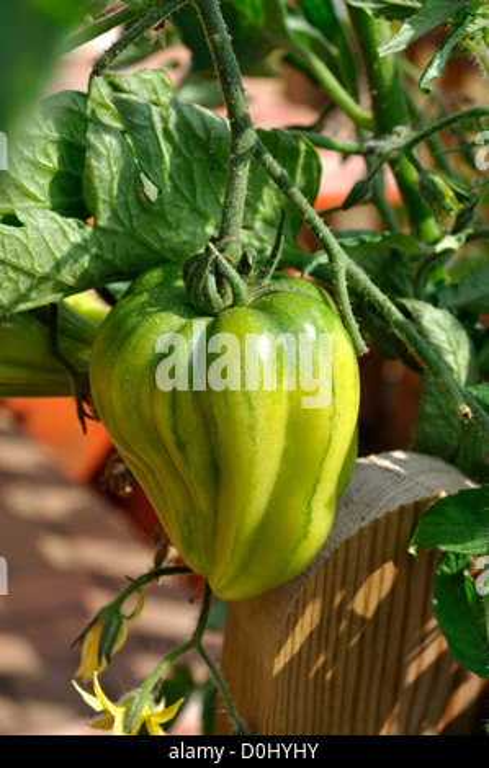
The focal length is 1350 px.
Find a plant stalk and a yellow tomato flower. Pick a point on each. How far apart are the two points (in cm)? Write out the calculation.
Plant stalk: pixel (391, 116), depth ≈ 51.4 cm
Yellow tomato flower: pixel (120, 713), depth ≈ 43.6 cm
Offset across the image ≈ 23.0 cm
Depth offset = 51.4 − 43.6 = 7.8 cm
Distance = √(offset across the image² + depth offset²) = √(23.0² + 7.8²) = 24.3 cm
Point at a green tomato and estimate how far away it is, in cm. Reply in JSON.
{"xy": [231, 424], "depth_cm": 38.3}
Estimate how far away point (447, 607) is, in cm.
45.5
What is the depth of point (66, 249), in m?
0.41
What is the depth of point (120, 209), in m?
0.42
